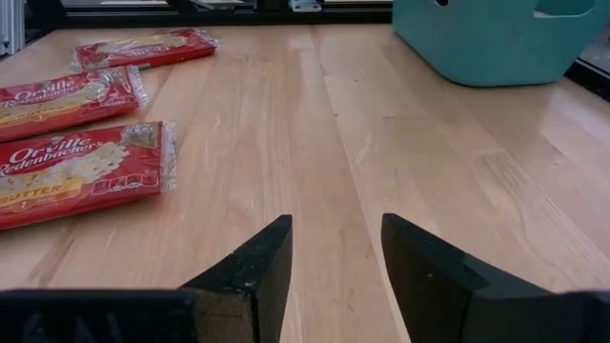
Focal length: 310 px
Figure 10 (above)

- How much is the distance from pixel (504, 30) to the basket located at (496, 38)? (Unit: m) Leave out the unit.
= 0.009
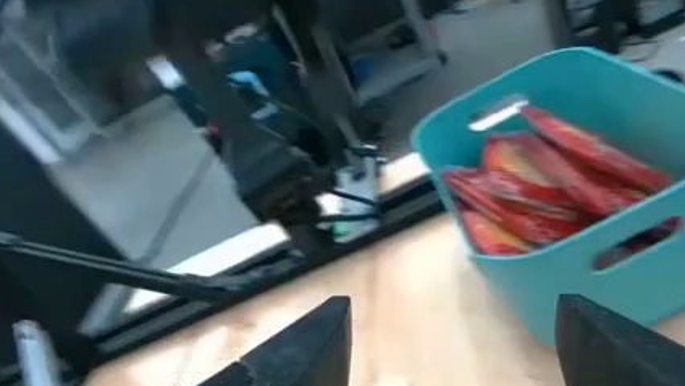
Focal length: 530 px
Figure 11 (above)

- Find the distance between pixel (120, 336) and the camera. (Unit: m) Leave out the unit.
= 0.724
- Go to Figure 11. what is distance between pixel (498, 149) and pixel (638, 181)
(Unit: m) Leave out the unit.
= 0.154
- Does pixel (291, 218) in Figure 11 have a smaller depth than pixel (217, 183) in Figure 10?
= no
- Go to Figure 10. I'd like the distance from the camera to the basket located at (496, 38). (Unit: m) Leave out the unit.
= 0.308
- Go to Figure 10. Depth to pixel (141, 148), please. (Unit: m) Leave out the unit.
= 0.241
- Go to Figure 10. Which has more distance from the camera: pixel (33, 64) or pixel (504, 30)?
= pixel (33, 64)
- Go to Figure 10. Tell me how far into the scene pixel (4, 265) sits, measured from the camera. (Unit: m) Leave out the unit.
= 0.178
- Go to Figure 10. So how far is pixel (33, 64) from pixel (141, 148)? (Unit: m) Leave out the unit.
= 0.297
